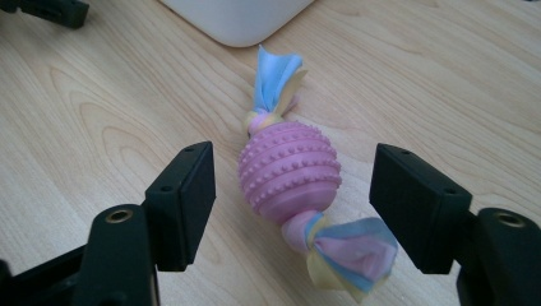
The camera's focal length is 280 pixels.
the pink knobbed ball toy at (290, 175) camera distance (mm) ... 130
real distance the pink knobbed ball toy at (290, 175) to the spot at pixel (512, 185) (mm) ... 168
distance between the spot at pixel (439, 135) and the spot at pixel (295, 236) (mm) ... 143
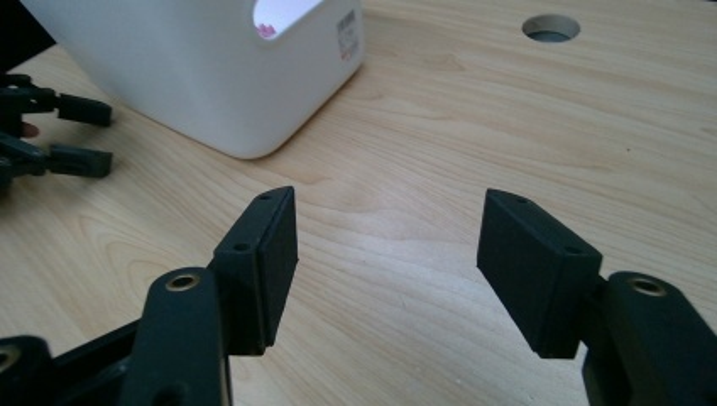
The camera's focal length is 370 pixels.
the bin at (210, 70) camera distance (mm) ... 214
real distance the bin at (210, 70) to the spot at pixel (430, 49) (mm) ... 213
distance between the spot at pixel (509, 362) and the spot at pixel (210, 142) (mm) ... 254
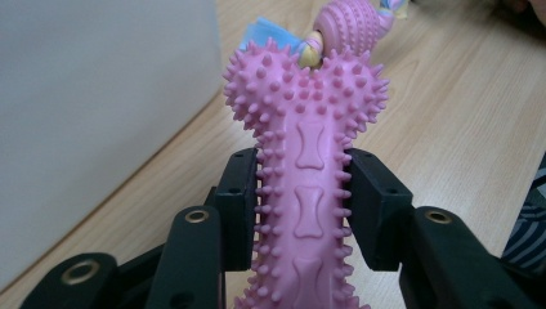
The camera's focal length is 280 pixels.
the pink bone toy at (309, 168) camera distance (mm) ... 86
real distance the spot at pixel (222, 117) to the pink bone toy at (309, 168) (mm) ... 162
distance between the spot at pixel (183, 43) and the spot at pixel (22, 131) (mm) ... 88
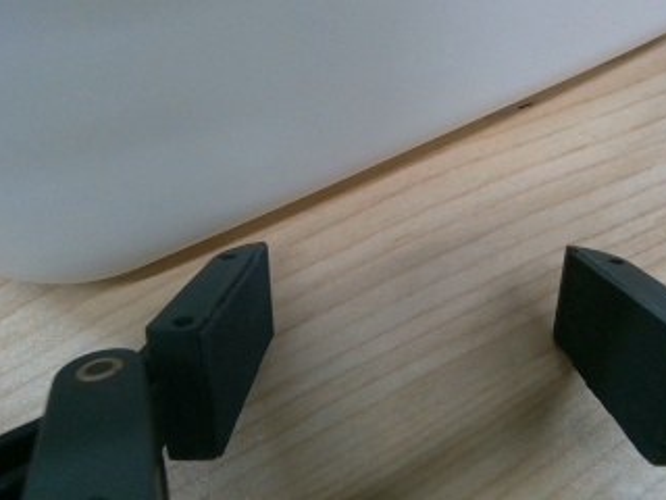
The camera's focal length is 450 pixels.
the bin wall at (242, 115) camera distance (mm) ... 90
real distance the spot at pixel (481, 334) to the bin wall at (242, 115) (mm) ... 71
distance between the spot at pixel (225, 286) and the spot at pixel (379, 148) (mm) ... 57
